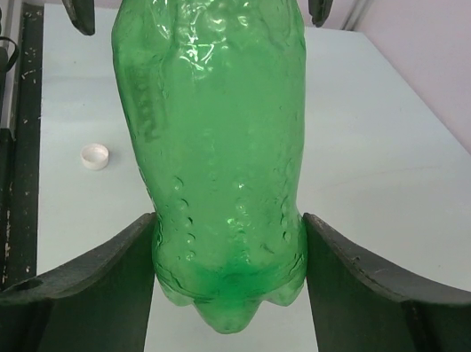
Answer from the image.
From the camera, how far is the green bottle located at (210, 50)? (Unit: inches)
The green bottle located at (210, 50) sits about 4 inches away.
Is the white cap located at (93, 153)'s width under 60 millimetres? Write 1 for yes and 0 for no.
1
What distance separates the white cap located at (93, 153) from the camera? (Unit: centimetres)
Roughly 42 centimetres from the viewpoint.
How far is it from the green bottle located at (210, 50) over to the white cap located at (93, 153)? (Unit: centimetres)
Straight line: 36 centimetres.
